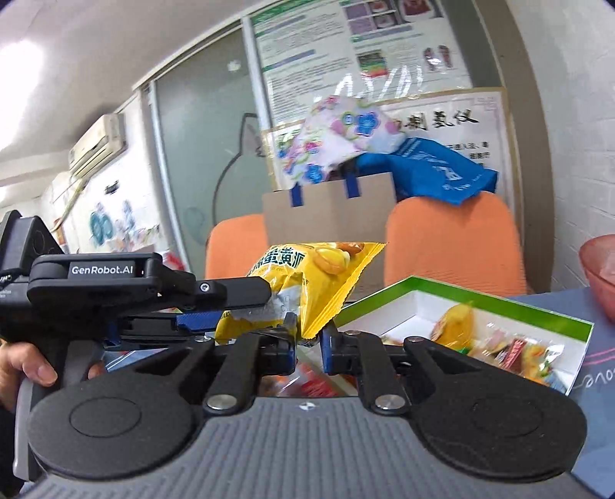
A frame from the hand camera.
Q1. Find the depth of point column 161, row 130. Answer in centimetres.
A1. Close to 132.8 cm.

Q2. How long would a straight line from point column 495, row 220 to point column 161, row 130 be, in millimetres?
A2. roughly 1580 mm

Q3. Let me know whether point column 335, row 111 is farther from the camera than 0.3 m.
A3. yes

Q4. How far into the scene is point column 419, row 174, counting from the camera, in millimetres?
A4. 642 mm from the camera.

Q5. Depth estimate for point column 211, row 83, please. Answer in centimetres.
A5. It's about 112.0 cm away.

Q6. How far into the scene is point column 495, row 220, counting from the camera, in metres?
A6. 0.571 m or so.

